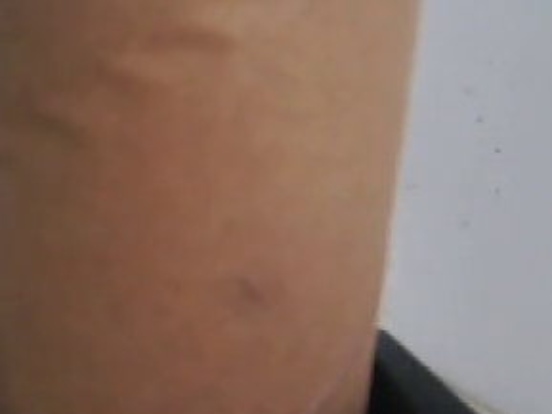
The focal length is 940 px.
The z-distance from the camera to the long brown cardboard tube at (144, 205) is 7.2 cm.
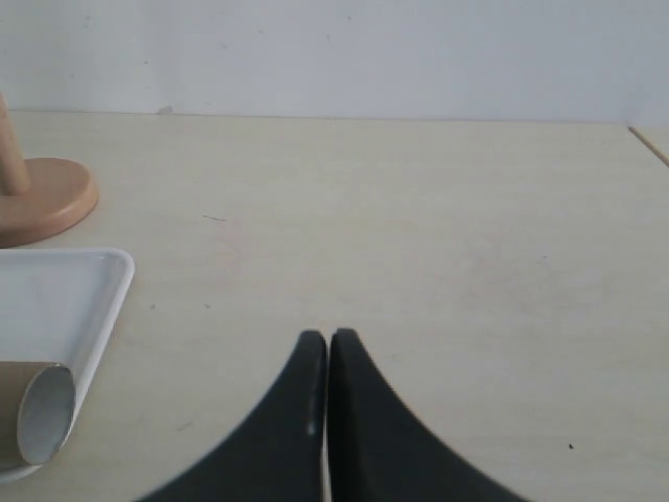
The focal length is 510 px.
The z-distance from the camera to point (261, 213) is 48.5 cm.
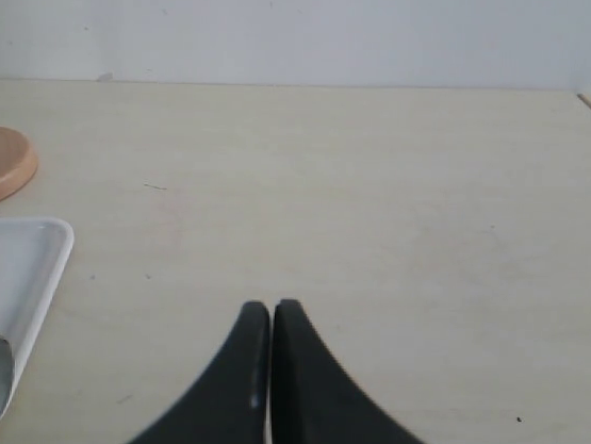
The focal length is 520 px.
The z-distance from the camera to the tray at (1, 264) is 38.2 cm.
